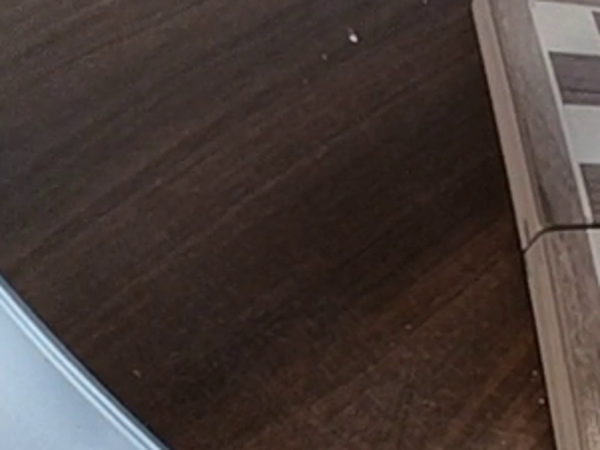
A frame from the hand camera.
**How far into the scene is point x=50, y=343, counting from the camera?
a: 0.24 m b: 0.43 m c: 0.14 m d: 0.08 m**
a

**How far does the camera sit from point x=74, y=40?
a: 0.08 m b: 0.15 m c: 0.31 m**
c

**More than 0.5 m between the camera and point x=309, y=96?
a: No b: Yes**
a

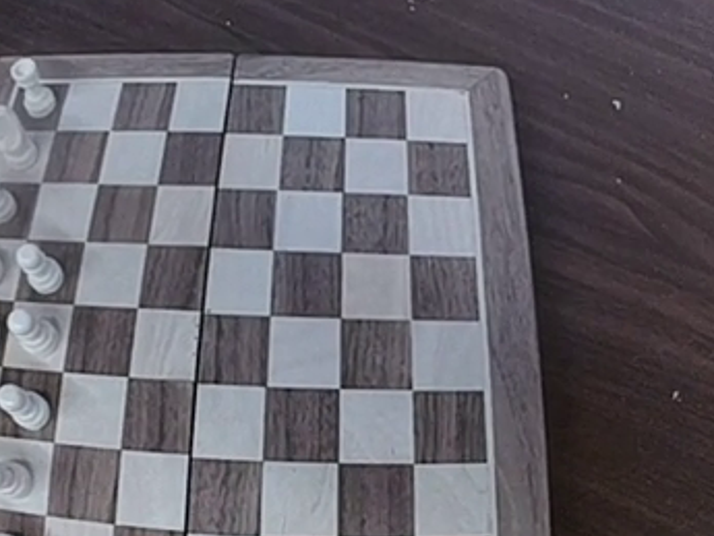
**How far into the scene is point x=706, y=524, counting from the camera?
a: 0.29 m b: 0.15 m**
a

**How far does the camera sit from point x=402, y=87?
a: 0.35 m b: 0.08 m c: 0.04 m d: 0.17 m**
a

**More than 0.2 m between the camera and point x=690, y=319?
a: Yes b: No**
a

